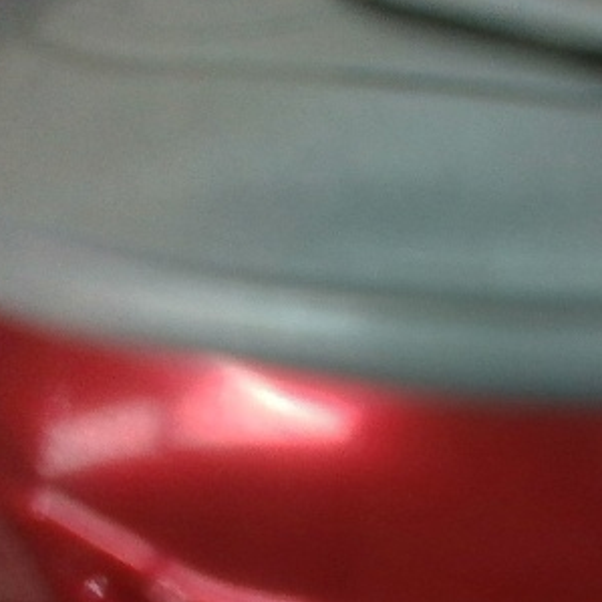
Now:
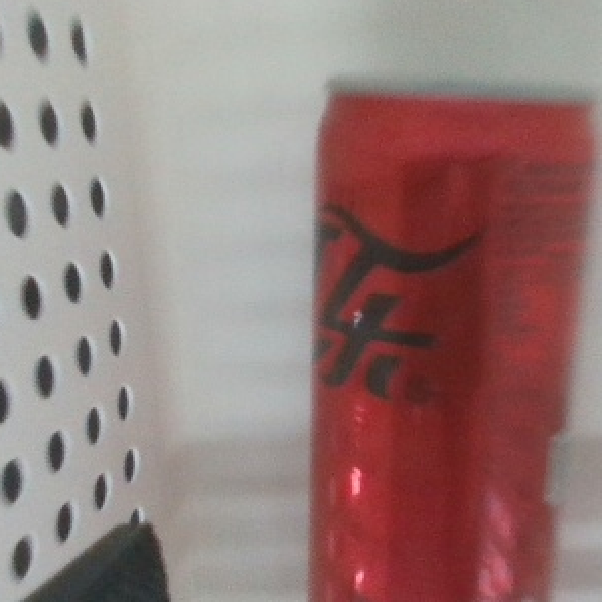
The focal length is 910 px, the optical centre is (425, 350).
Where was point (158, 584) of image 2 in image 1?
on the gripper
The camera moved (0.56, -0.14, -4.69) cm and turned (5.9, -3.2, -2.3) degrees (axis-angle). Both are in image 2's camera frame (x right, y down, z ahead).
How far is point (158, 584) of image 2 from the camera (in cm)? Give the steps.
Match in image 1: it moves with the camera, so can't triangulate
Depth ≈ 11.5 cm
